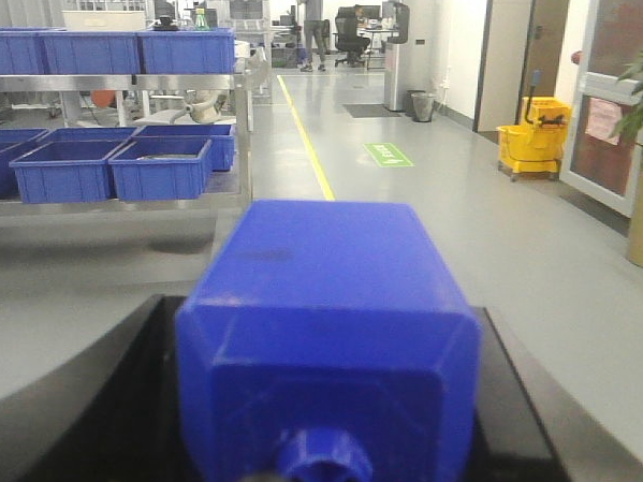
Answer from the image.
Operator: Determine whether point (580, 366) is positioned farther from the camera than point (382, 176). Return JSON.
Robot: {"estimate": false}
Operator: Find out if point (100, 309) is farther than 4.7 metres from the camera
Return JSON.
Robot: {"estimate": false}
Operator: Tell me the distance between point (580, 366) and point (93, 141). Give it in meters. A rough figure will do. Return JSON.
Robot: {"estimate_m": 2.1}
Operator: Let me know the depth of point (175, 406). Give it in meters. A rough figure will do. Return JSON.
Robot: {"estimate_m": 0.1}
Operator: What depth would a depth sensor at the camera report for point (93, 141)? Give it in meters. A rough figure will do. Return JSON.
Robot: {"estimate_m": 2.4}
Operator: camera to point (381, 258) distance pls
Give it in meters. A rough figure will do. Return JSON.
Robot: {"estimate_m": 0.1}
Operator: What's the z-distance of point (43, 230) from the camera? Give it in meters. A rough figure will do. Return JSON.
Robot: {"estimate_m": 2.7}
Operator: Please determine how far apart point (382, 176) and point (381, 258) are. Give it in meters. A rough figure will do. Return JSON.
Robot: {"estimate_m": 3.4}
